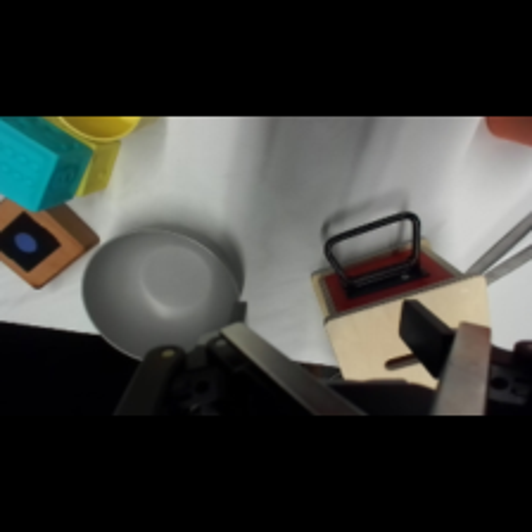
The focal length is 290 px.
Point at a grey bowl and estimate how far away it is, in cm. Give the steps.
Position in the image: (146, 290)
Opposite edges: (98, 329), (212, 253)
Size in pixels = √((212 - 98)² + (329 - 253)²) = 137 px
Physical size ≈ 16.8 cm
Distance = focal length × physical size / size in pixels = 290 × 16.8 / 137 = 35.6 cm
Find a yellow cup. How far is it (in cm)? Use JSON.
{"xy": [91, 129], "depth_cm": 26.5}
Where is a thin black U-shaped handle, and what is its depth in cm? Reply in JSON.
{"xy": [409, 269], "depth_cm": 31.8}
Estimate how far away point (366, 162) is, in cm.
32.6
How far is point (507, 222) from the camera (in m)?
0.36
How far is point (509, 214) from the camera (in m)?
0.35
